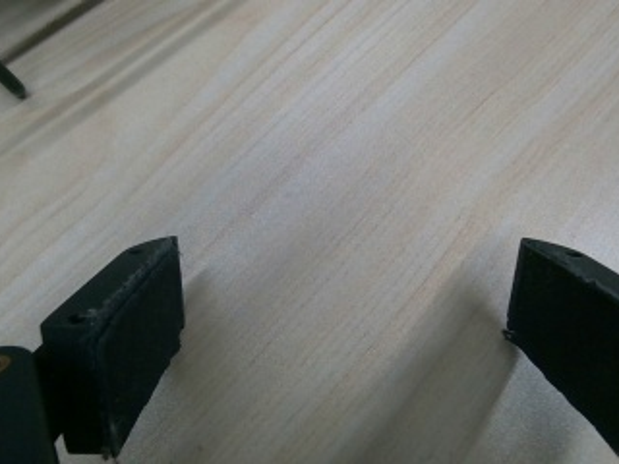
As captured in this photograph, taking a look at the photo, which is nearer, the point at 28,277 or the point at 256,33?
the point at 28,277

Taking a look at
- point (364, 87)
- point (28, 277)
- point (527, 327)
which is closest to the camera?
point (527, 327)

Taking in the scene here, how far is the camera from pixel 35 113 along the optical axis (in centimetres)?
12.5

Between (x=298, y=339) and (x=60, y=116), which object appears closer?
(x=298, y=339)

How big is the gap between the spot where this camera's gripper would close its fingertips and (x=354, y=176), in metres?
0.024

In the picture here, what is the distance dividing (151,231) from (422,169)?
7.8 centimetres

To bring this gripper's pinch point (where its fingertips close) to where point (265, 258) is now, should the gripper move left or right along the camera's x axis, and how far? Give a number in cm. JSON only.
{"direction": "left", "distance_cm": 2.1}

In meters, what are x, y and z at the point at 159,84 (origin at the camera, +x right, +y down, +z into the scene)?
(-0.046, -0.046, 0.130)

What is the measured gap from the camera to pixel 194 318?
4.18 inches

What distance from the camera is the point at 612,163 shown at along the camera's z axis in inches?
4.87

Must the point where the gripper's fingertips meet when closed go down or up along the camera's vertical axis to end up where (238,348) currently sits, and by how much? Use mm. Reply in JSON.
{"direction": "down", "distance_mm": 21}

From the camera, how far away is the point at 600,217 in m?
0.118

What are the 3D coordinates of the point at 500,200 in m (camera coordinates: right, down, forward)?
(0.054, -0.009, 0.119)

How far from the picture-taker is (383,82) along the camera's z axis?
0.132m

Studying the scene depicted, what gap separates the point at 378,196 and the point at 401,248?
0.016 meters

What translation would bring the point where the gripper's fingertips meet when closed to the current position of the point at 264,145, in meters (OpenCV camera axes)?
(-0.023, -0.033, 0.010)

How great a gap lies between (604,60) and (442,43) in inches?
2.12

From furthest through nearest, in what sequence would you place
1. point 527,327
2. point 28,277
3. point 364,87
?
1. point 364,87
2. point 28,277
3. point 527,327

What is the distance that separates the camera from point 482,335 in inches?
4.19

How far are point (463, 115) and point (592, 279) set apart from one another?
0.237 feet

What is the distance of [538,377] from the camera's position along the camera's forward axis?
9.1cm

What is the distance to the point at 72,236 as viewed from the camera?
0.113m

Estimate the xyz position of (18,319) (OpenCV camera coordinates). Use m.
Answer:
(-0.073, 0.022, 0.104)

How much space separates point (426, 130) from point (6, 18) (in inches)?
5.61

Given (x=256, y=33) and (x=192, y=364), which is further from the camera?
(x=256, y=33)

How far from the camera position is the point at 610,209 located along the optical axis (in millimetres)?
118

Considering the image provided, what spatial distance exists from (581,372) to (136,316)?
0.255 feet
